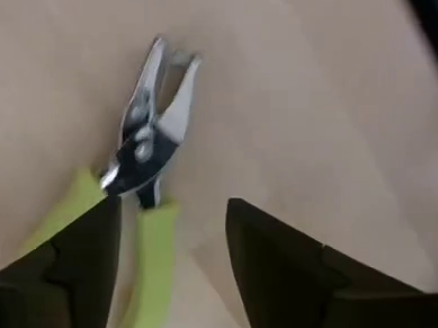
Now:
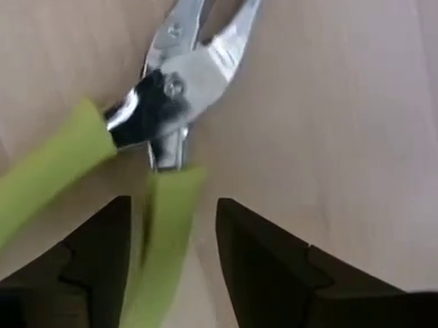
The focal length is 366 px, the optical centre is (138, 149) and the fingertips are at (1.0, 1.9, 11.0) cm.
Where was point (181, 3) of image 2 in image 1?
[139, 94]
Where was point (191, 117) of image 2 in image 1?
[162, 166]
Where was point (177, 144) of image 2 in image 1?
[154, 189]
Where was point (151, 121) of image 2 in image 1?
[132, 174]
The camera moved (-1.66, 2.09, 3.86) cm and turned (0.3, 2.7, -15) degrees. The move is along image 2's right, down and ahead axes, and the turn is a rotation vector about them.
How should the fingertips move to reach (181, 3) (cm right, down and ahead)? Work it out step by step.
Same point in image 1: (139, 94)
Lens distortion: small
With the camera's turn undone = (139, 94) rotated by (-0.3, -2.7, 15) degrees = (136, 96)
Parallax in y = 96 - 3 = 93 px
Pixels from centre = 96 - 149 = -53 px
Depth = (focal length * move down - pixels from centre * move ahead) / parallax = (366 * 2.09 - (-53) * 3.86) / 93 = (764.94 - (-204.58)) / 93 = 969.52 / 93 = 10.4 cm
Right of the camera = (x - centre x) * depth / focal length = (181 - 138) * 10.4 / 366 = 1.2 cm
Down from the camera = (y - centre y) * depth / focal length = (3 - 149) * 10.4 / 366 = -4.1 cm
From the fingertips = (right, down, depth) - fingertips = (1.2, -4.1, 10.4) - (1.0, 1.9, 11.0) = (0.2, -6.0, -0.6) cm
If I closed now, would that point be between the fingertips? no
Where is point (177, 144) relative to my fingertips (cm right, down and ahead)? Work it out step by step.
Same point in image 1: (154, 189)
Lens distortion: small
With the camera's turn undone = (154, 189) rotated by (-0.3, -2.7, 15) degrees = (126, 191)
Parallax in x = 126 - 177 = -51 px
Pixels from centre = 126 - 138 = -12 px
Depth = (focal length * move right - pixels from centre * move ahead) / parallax = (366 * (-1.66) - (-12) * 3.86) / (-51) = (-607.56 - (-46.32)) / (-51) = -561.24 / (-51) = 11.0 cm
Right of the camera = (x - centre x) * depth / focal length = (177 - 138) * 11.0 / 366 = 1.2 cm
Down from the camera = (y - centre y) * depth / focal length = (144 - 149) * 11.0 / 366 = -0.2 cm
From the fingertips = (right, down, depth) - fingertips = (1.2, -0.2, 11.0) - (1.0, 1.9, 11.0) = (0.2, -2.1, 0.0) cm
If I closed now, would that point be between the fingertips? no
